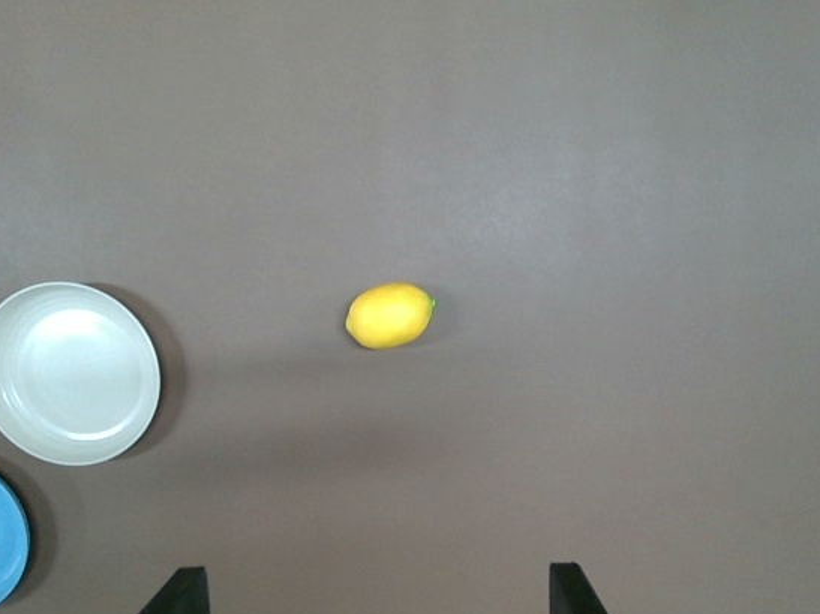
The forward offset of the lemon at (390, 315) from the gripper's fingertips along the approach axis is 41 cm.
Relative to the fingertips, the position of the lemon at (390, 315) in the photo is higher.
